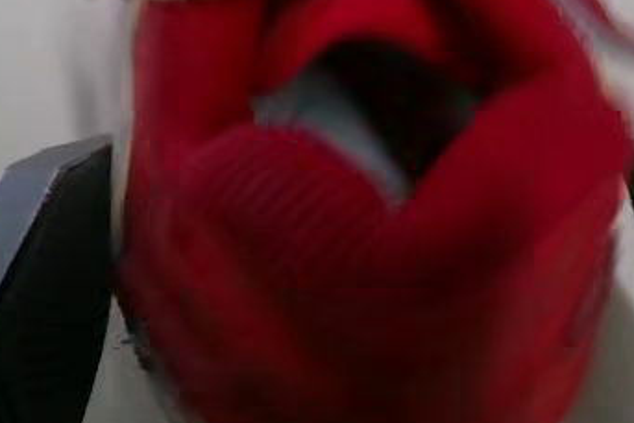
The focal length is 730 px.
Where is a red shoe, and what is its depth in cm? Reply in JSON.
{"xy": [341, 259], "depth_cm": 6.4}
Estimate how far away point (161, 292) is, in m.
0.07
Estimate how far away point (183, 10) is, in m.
0.07
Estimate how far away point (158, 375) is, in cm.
8.3
